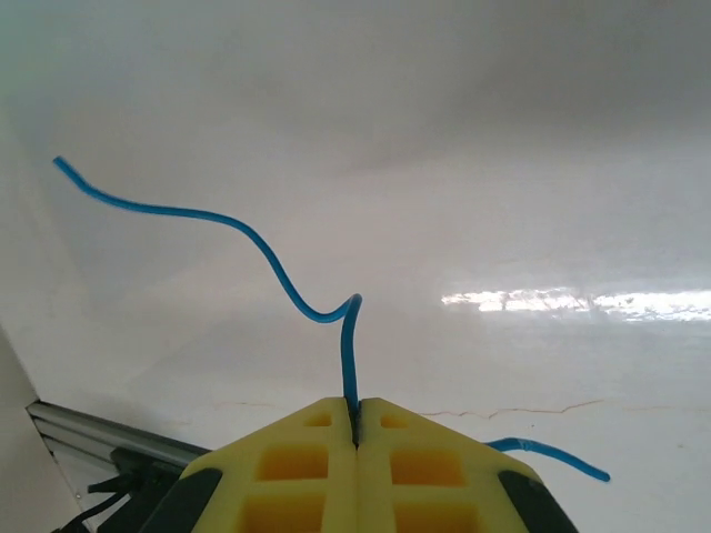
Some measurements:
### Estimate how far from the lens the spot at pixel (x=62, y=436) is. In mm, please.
About 530mm from the camera.

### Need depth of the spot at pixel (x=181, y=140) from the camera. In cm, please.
It's about 22.6cm away.

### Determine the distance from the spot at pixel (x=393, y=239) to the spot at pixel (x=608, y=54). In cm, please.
That's roughly 9.6cm.

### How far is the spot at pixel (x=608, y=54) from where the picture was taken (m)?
Its depth is about 0.124m.

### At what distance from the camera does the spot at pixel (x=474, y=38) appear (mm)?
Estimated at 139mm.

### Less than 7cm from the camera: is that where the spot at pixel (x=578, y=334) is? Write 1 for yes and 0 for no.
0

